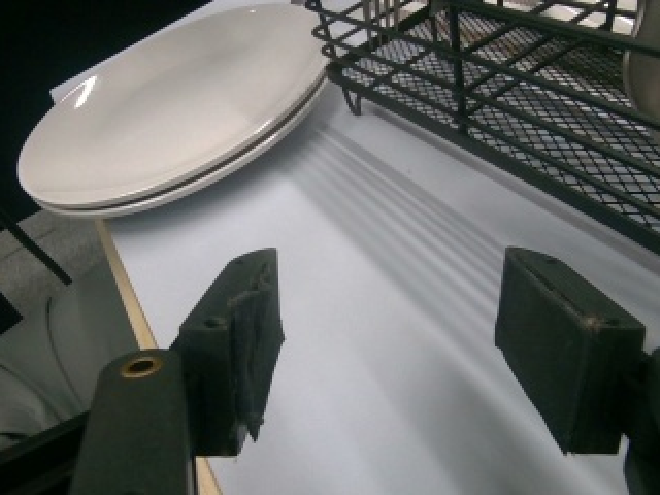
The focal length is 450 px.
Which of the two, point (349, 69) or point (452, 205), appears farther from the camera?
point (349, 69)

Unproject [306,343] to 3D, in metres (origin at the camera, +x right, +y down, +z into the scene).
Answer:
(-0.008, 0.034, 0.158)

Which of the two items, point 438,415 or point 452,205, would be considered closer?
point 438,415

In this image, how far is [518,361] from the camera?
0.287 ft

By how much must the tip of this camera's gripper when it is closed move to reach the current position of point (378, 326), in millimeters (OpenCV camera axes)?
(3, 20, 41)

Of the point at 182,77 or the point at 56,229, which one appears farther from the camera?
the point at 56,229

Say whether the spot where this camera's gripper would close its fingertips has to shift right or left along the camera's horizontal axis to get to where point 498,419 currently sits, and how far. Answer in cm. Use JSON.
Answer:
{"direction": "right", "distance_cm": 3.3}

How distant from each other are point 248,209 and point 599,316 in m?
0.172

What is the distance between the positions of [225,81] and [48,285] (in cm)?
123.5

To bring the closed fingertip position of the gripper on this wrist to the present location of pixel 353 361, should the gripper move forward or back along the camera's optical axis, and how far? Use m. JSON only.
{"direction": "forward", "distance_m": 0.036}

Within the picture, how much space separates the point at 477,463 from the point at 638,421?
0.211 feet

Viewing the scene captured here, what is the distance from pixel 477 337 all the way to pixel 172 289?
128mm

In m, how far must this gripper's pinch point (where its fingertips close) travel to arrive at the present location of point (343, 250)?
0.069

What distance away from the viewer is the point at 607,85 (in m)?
0.191

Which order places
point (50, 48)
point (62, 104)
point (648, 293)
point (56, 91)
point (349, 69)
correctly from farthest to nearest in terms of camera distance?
point (50, 48), point (56, 91), point (62, 104), point (349, 69), point (648, 293)

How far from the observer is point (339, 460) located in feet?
0.422

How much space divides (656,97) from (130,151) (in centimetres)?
26.2

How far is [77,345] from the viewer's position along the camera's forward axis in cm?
28.6

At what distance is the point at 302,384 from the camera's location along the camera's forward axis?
0.148 m

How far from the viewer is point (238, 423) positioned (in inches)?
2.85

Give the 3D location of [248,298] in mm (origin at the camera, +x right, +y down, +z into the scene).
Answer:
(-14, 9, 77)

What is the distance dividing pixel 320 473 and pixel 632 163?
0.395 ft

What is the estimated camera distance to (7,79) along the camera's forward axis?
1000 millimetres

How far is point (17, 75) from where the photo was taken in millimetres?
1002

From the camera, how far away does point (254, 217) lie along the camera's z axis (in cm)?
21.1

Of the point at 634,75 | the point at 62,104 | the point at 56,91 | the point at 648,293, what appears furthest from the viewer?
the point at 56,91

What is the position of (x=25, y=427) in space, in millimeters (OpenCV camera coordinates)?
(-152, 91, 230)
